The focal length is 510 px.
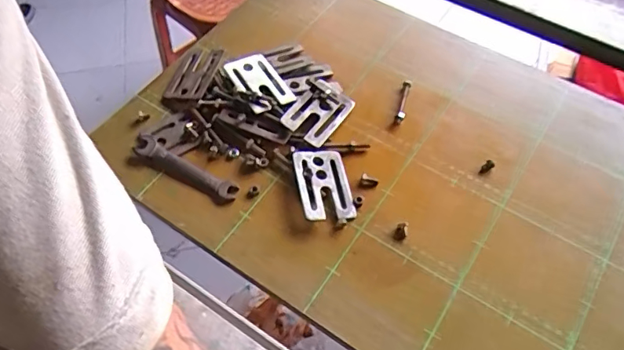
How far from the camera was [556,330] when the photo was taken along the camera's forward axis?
43.3cm

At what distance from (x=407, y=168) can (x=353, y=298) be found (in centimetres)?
15.2

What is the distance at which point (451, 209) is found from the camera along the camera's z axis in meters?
0.500

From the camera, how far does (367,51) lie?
0.631 m

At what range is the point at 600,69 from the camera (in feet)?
3.747

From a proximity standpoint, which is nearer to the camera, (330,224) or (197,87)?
(330,224)

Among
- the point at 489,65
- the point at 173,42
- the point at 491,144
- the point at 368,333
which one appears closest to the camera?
the point at 368,333

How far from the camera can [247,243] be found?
0.480m

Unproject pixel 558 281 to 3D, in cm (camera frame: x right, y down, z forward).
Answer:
(22.2, 9.6, 45.6)

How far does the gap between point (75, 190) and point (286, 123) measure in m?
0.352

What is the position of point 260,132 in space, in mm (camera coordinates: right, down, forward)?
(-55, -45, 532)

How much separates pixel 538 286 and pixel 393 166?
0.176m

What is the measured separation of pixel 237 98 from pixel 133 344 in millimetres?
387

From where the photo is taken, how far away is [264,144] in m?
0.528

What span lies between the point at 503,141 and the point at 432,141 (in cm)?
7.4

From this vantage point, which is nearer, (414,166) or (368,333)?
(368,333)

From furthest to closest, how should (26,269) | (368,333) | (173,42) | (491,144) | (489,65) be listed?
(173,42)
(489,65)
(491,144)
(368,333)
(26,269)

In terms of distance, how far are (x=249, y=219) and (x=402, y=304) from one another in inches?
6.54

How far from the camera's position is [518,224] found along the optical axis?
0.487m

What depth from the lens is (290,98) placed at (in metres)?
0.554

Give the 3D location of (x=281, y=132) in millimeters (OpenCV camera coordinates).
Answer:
(-32, -45, 529)

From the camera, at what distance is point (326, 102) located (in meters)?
0.552
